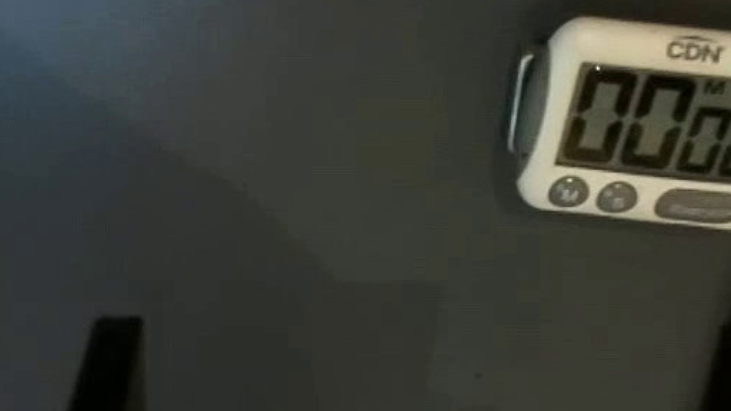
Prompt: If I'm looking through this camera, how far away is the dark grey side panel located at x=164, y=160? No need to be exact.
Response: approximately 14 inches

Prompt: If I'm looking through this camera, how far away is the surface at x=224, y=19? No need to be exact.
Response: approximately 13 inches

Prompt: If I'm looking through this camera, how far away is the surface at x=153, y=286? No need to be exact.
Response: approximately 15 inches

